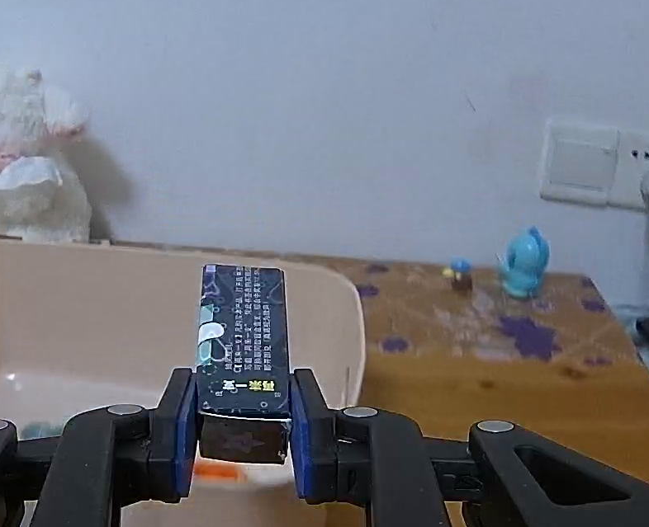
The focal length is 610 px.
In this photo, of the point at x=53, y=272 and the point at x=512, y=216, the more distant one is the point at x=512, y=216.
The blue figurine near x=524, y=263 lies at roughly 24 inches from the camera.
In the depth comparison of the point at x=499, y=490 and the point at x=4, y=6, the closer one is the point at x=499, y=490.
Looking at the point at x=248, y=237 and the point at x=576, y=7, the one further back is the point at x=248, y=237.
The picture puts the point at x=253, y=168 at a depth of 26 inches.
A string stretched from the blue figurine near x=524, y=263 to the point at x=4, y=6 would measure 25 inches.
